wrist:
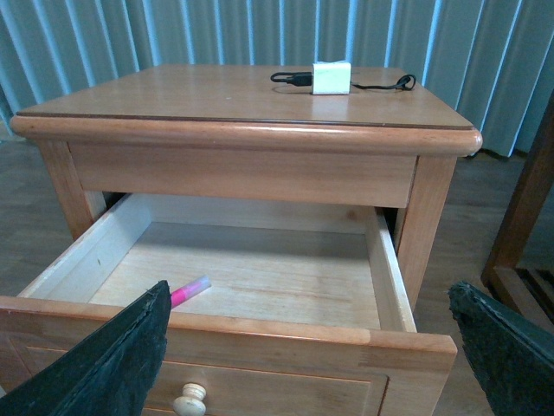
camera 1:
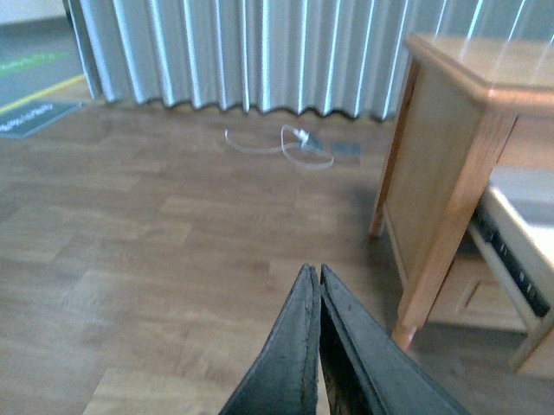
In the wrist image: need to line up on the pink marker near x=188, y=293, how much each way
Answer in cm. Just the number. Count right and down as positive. [-11.3, 21.8]
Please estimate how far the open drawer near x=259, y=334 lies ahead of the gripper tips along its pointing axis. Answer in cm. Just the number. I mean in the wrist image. 8.7
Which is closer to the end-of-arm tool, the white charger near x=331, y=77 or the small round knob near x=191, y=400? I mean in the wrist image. small round knob
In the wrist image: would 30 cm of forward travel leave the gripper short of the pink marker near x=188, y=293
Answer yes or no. No.
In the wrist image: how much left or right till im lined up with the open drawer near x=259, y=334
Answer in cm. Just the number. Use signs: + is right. -2.1
